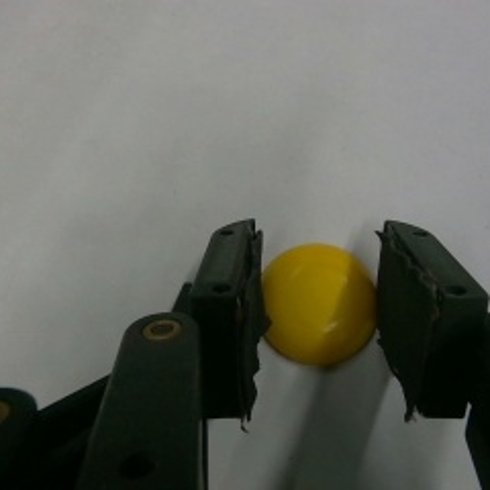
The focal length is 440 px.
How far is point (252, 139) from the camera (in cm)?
12.5
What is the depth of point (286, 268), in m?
0.107
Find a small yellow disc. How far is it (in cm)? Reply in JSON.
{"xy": [317, 286], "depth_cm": 10.5}
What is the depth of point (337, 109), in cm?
12.8
